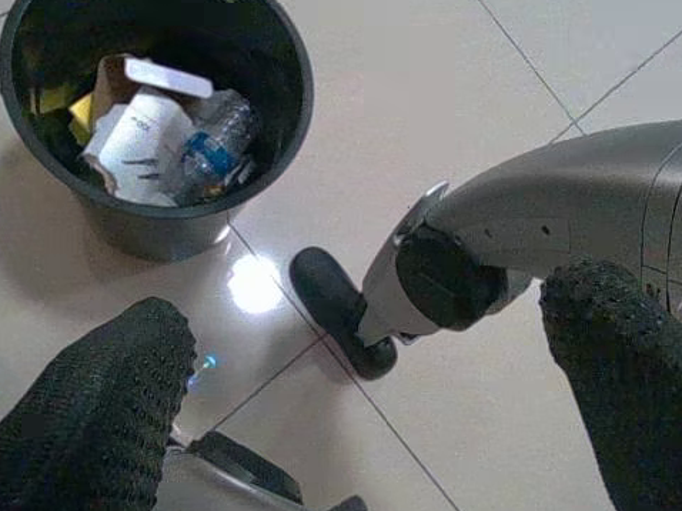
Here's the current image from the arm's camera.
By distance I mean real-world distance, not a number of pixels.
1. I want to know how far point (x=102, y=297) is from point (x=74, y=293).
Approx. 3.0cm
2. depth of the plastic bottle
Approx. 58.7cm
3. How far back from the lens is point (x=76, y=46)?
Approx. 55.9cm
